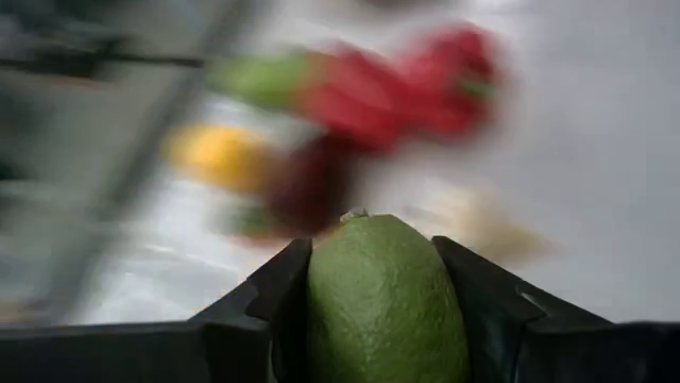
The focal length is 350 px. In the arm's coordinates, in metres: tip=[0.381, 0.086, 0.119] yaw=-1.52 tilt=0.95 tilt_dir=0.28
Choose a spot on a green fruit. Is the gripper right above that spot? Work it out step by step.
Green fruit: pixel (387, 298)
Spot straight below the gripper: (375, 255)
Error right in the image ≈ 0.008 m
Error up in the image ≈ -0.021 m
Image right, in the arm's axes = (cos(yaw), sin(yaw)) = (cos(-1.52), sin(-1.52)) = (0.051, -0.999)
Image up, in the arm's axes = (-sin(yaw), cos(yaw)) = (0.999, 0.051)
Move = error right × image right + error up × image up = 0.008 × (0.051, -0.999) + (-0.021) × (0.999, 0.051) = (-0.021, -0.009) m
Goal = tip + move = (0.381, 0.086) + (-0.021, -0.009) = (0.360, 0.077) m
Length of the move = √((-0.021)² + (-0.009)²) = 0.023 m
Lined up (within 0.02 m)? 0.023 ≥ 0.02, so no
